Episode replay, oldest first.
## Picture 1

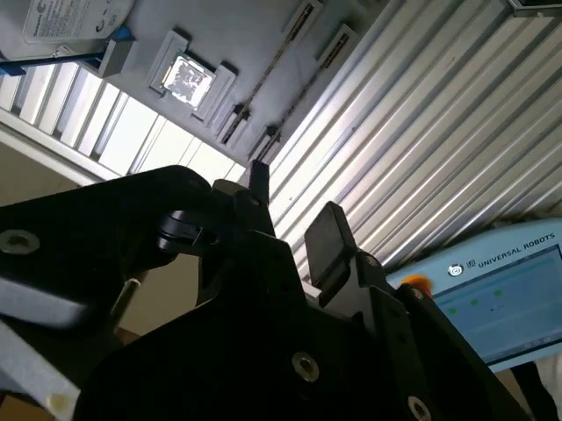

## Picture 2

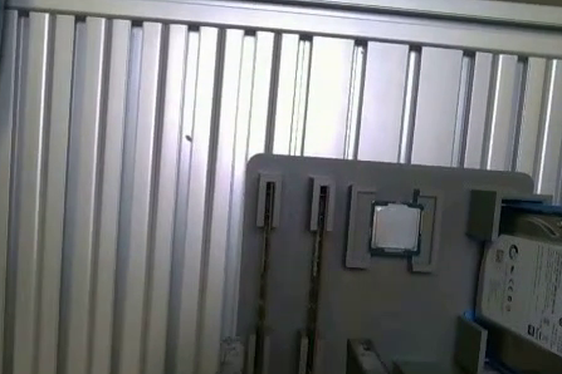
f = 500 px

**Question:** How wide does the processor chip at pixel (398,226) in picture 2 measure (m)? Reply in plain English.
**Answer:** Side to side, the width of the processor chip at pixel (398,226) in picture 2 is about 0.034 m.

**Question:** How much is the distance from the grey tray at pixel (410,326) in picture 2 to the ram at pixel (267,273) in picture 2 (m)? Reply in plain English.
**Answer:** The actual distance between the grey tray at pixel (410,326) in picture 2 and the ram at pixel (267,273) in picture 2 is close to 0.112 m.

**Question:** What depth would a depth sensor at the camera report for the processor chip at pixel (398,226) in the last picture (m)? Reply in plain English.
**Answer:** The camera sees the processor chip at pixel (398,226) in the last picture at a depth of 0.343 m.

